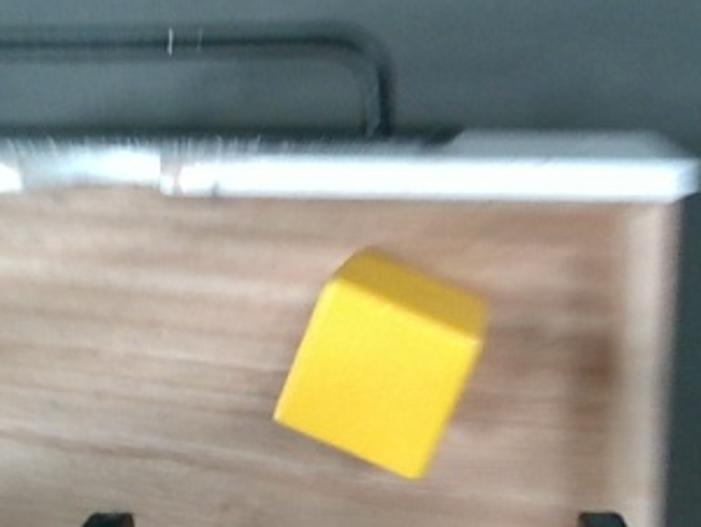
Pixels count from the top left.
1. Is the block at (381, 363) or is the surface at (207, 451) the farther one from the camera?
The surface at (207, 451)
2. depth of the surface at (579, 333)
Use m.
~0.293 metres
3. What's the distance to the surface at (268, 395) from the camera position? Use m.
~0.314 metres
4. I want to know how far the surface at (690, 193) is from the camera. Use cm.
~39.6 centimetres
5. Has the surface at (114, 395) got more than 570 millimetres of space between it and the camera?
No
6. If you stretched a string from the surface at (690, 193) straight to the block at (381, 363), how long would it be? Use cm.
~20.3 centimetres
